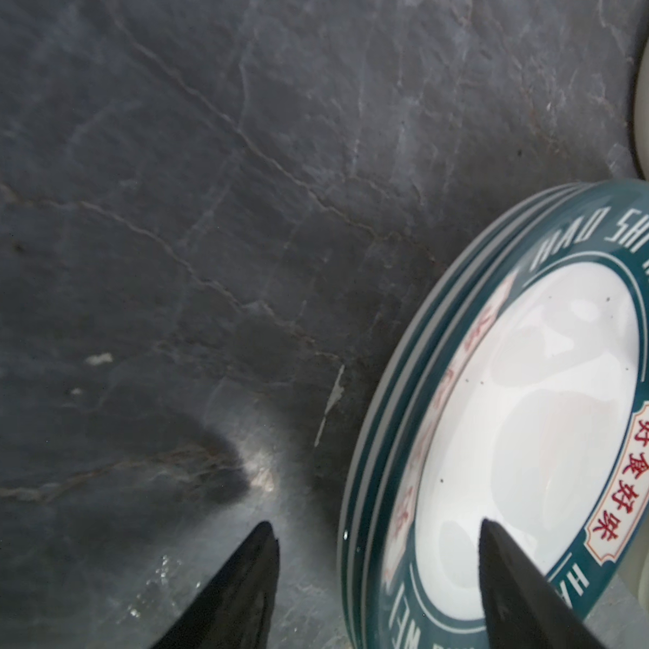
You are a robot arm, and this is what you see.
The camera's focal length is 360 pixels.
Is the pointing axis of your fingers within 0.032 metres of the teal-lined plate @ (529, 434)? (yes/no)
No.
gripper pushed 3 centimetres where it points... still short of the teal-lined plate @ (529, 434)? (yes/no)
Yes.
